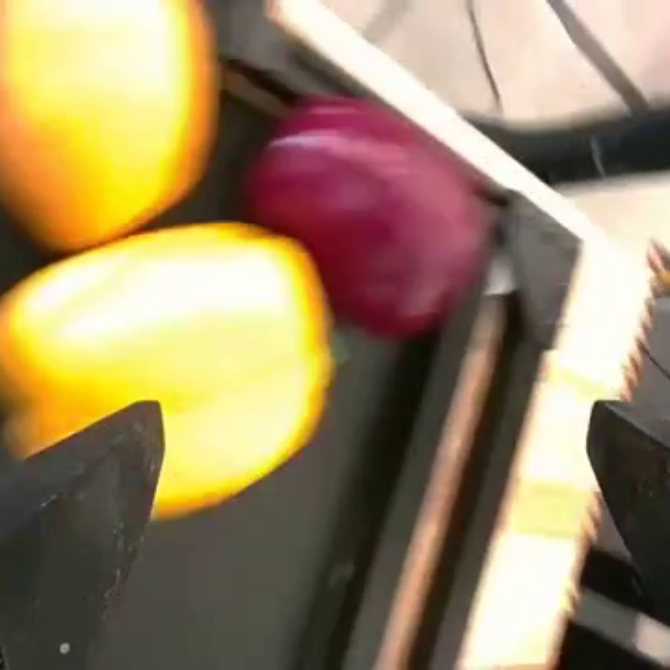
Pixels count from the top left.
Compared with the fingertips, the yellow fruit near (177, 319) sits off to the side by 52 millimeters to the left.
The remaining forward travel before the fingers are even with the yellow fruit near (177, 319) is 52 millimeters.
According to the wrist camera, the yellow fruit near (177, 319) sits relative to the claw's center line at 5 millimeters up.
